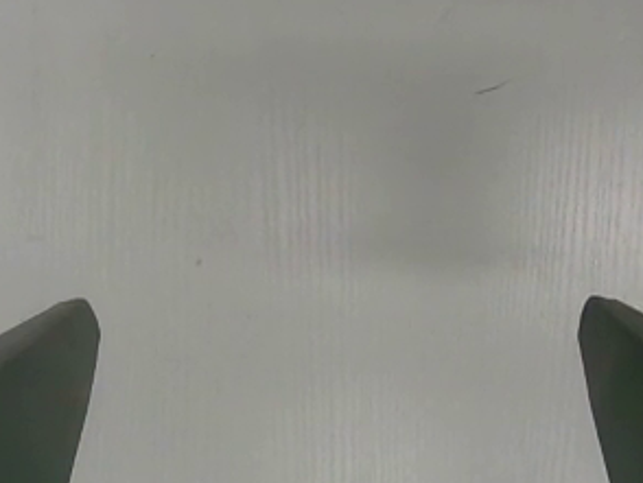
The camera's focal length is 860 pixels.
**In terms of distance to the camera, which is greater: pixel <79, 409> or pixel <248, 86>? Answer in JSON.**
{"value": "pixel <248, 86>"}

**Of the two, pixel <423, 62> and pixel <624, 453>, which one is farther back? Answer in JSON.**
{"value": "pixel <423, 62>"}

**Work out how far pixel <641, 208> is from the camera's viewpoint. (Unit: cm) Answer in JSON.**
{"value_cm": 40}

